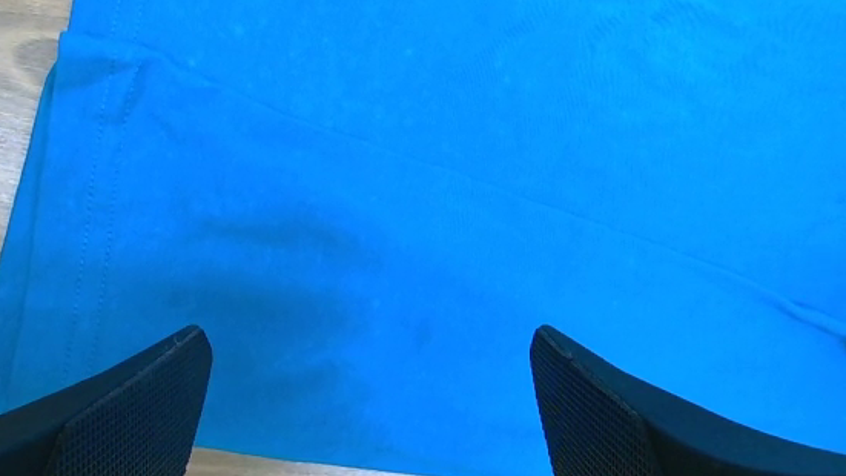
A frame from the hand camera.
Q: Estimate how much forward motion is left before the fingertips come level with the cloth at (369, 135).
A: About 0.093 m
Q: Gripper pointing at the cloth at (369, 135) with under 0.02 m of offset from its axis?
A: Yes
